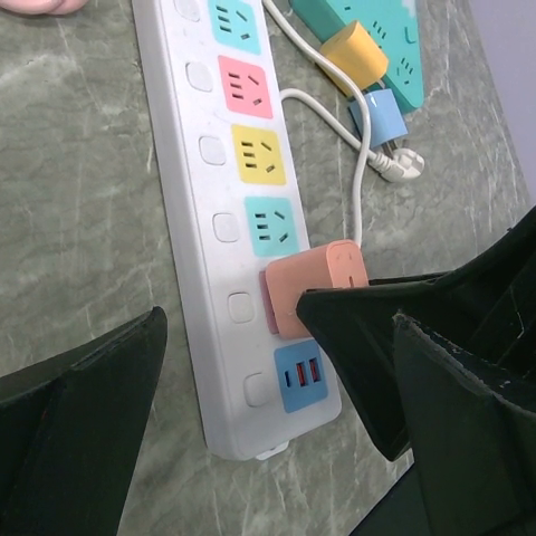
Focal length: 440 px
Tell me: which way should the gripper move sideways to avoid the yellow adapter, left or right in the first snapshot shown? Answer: left
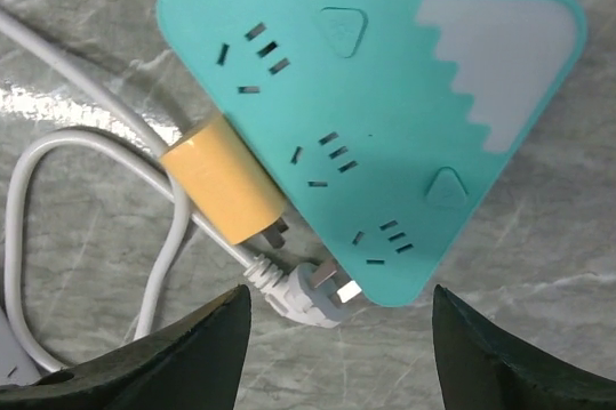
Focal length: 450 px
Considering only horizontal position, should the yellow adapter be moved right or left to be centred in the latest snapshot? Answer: right
